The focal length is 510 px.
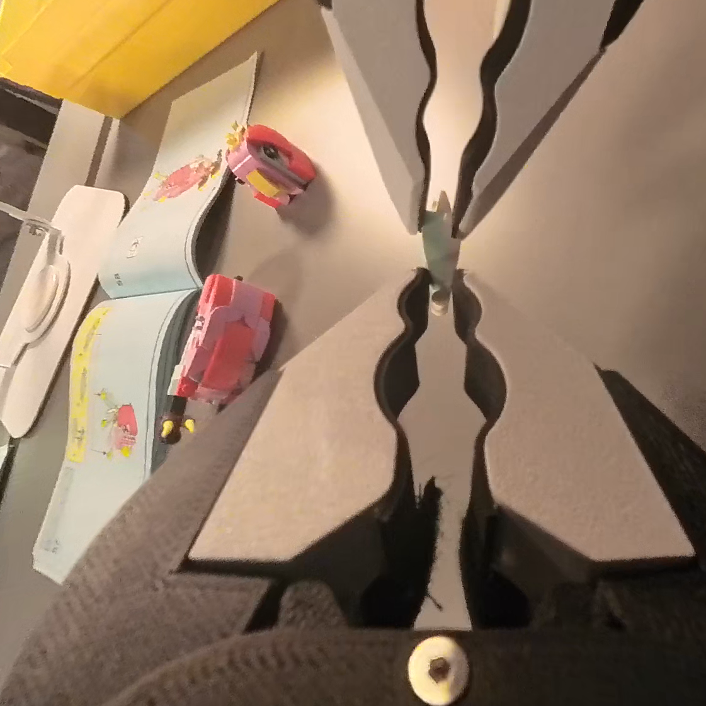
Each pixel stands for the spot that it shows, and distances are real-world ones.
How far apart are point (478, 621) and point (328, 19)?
0.608 ft

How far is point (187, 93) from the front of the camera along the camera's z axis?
46.1 cm

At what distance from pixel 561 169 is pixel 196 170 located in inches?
11.77

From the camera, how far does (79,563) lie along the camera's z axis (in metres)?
0.072

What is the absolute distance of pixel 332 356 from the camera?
0.334 ft

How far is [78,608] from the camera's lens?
0.222ft

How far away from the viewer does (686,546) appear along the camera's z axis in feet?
0.198

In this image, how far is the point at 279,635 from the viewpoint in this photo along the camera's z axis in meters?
0.057

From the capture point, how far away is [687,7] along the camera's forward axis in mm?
170

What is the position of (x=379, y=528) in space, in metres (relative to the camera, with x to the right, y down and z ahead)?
(0.004, 0.024, 0.071)

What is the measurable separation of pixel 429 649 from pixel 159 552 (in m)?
0.037

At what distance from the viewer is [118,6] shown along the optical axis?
1.330ft

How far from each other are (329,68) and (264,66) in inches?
3.22

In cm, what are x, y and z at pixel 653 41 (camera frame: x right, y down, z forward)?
(12.0, -12.4, 17.7)

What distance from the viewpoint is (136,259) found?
0.396 metres

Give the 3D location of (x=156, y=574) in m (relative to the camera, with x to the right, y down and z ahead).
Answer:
(-0.023, 0.027, 0.070)
